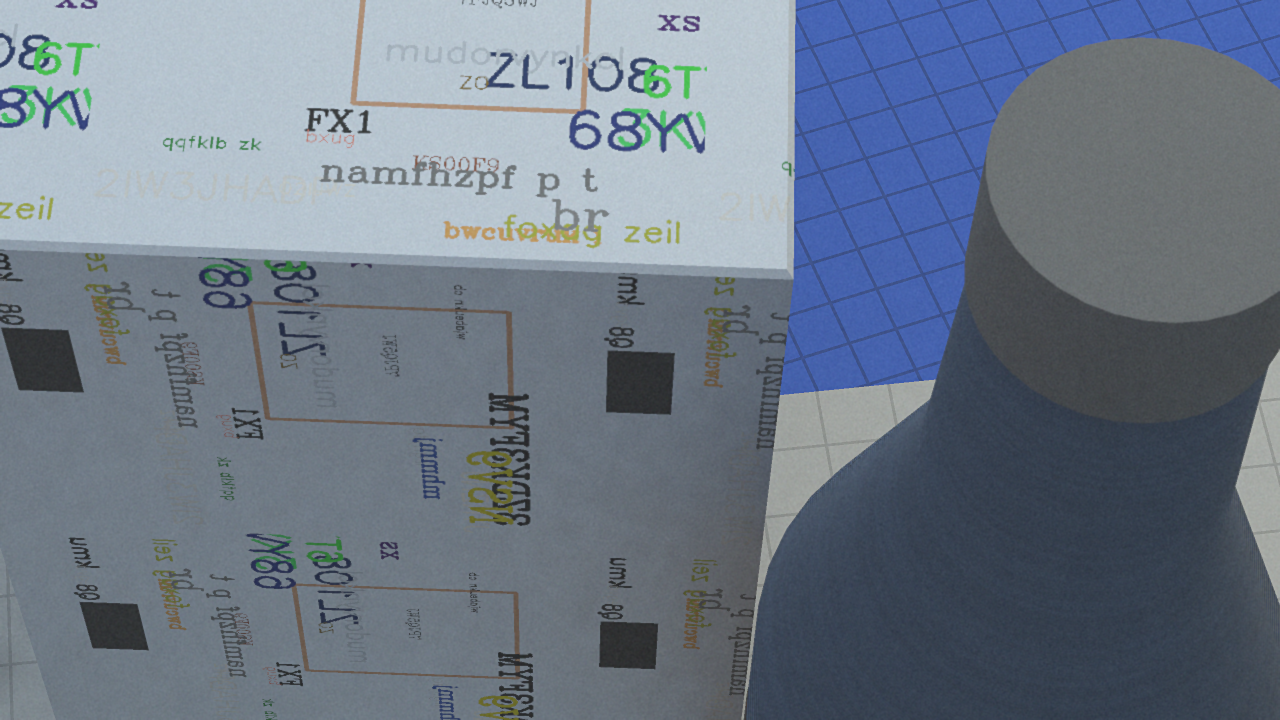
measured depth of the spot at pixel (x=475, y=598): 40.9 cm
depth order the spot at pixel (x=215, y=35) vs the spot at pixel (x=1201, y=526) - farther: the spot at pixel (x=215, y=35)
depth of the spot at pixel (x=1262, y=269): 27.0 cm
relative depth the spot at pixel (x=754, y=458) wrt the spot at pixel (x=927, y=469): 6.2 cm
camera range to the spot at pixel (x=1272, y=114): 27.8 cm
